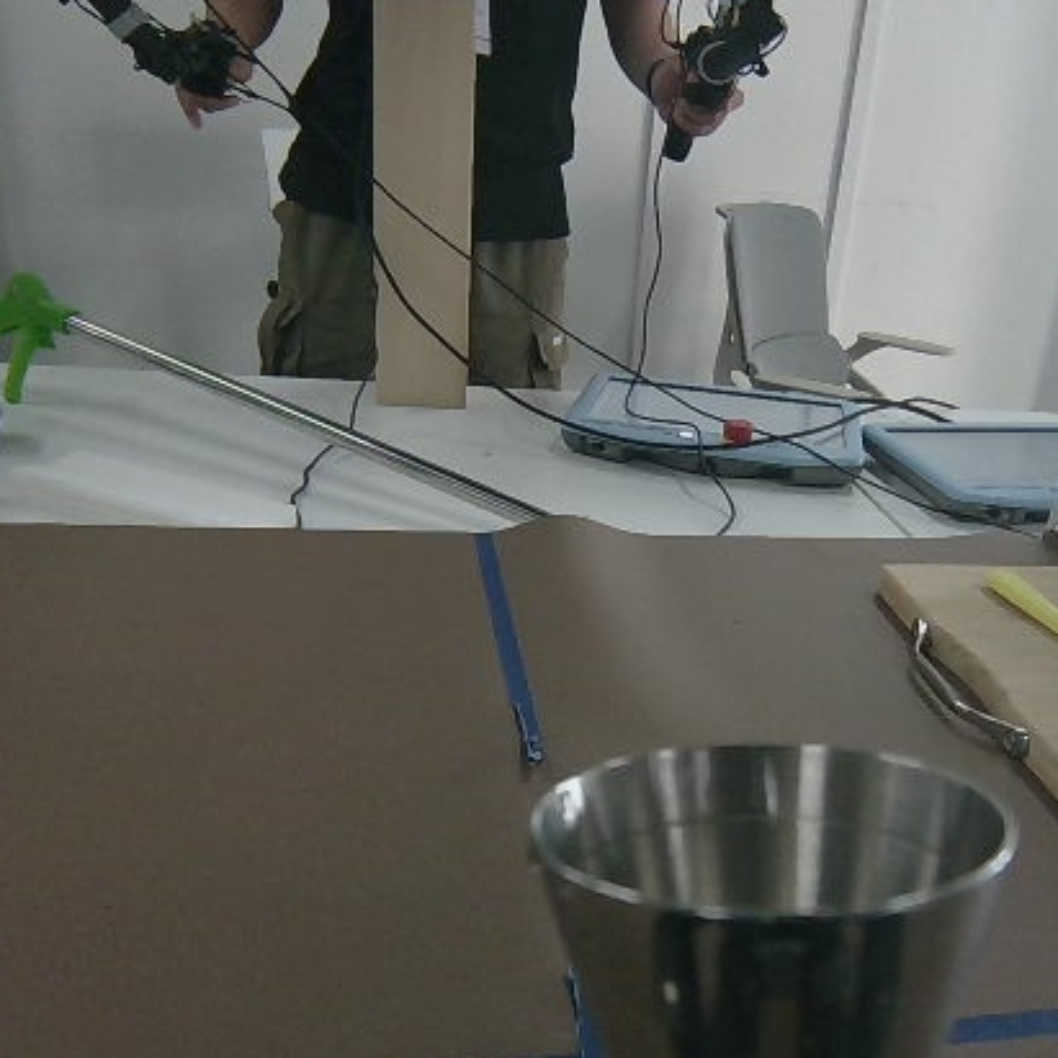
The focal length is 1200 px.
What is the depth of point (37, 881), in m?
0.387
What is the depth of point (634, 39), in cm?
149.9
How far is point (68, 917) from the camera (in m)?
0.374
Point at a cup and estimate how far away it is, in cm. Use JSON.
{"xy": [770, 956], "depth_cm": 17.2}
